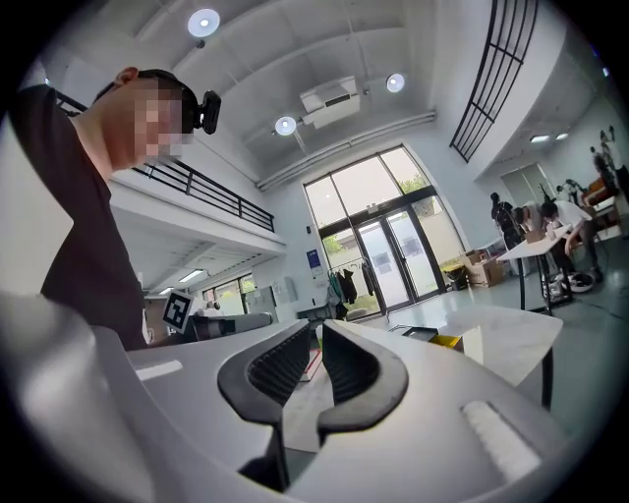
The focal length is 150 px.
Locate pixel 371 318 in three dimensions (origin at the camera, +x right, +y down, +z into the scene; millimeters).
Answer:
(1380, 1743, 3366)

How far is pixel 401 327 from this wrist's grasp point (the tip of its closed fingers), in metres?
0.83

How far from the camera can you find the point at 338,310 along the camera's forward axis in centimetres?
326.9

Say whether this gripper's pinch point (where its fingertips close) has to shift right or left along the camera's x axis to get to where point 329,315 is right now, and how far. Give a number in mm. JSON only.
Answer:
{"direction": "right", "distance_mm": 327}

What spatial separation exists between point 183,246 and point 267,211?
2622mm

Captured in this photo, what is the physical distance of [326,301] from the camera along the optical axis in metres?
3.48

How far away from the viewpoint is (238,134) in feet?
11.28

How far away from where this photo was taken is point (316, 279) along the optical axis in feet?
12.15

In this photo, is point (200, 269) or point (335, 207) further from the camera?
point (335, 207)

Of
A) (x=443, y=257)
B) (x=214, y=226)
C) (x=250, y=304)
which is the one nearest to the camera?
(x=214, y=226)

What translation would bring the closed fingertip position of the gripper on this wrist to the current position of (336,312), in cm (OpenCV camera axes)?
(48.3, 145.3, 319.5)

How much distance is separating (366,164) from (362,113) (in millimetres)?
1790

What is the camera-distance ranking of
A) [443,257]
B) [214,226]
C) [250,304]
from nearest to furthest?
[214,226], [443,257], [250,304]

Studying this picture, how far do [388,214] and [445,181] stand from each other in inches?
72.86

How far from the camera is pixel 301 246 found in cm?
400.0

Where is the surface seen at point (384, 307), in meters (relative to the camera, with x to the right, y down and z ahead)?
(1.666, 1.425, 3.303)

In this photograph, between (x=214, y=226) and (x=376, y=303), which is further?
(x=376, y=303)

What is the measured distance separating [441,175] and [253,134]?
17.934ft

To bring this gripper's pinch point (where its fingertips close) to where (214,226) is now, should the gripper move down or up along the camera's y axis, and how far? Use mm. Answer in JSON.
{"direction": "up", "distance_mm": 417}

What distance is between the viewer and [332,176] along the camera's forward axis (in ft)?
14.55

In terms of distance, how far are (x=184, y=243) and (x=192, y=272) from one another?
1000 mm

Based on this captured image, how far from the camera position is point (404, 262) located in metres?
3.37

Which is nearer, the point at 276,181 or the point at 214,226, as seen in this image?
the point at 214,226

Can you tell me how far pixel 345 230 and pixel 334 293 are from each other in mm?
1698

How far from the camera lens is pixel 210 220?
2.12 meters

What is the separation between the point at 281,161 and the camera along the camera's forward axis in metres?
4.65

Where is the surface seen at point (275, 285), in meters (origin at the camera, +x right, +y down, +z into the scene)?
(-1.028, 0.936, 3.646)
